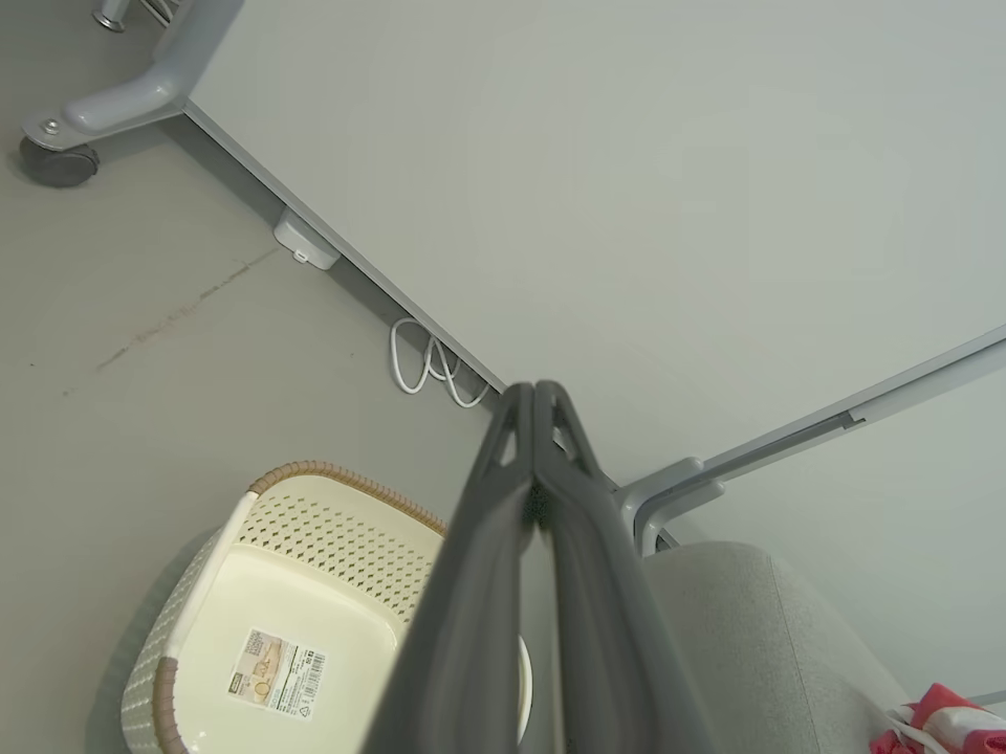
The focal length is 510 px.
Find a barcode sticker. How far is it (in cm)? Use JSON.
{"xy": [280, 666], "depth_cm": 45.7}
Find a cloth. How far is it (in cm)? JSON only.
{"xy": [941, 726], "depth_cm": 47.0}
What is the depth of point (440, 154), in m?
0.644
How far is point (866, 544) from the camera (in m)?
0.999
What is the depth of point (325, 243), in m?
0.748
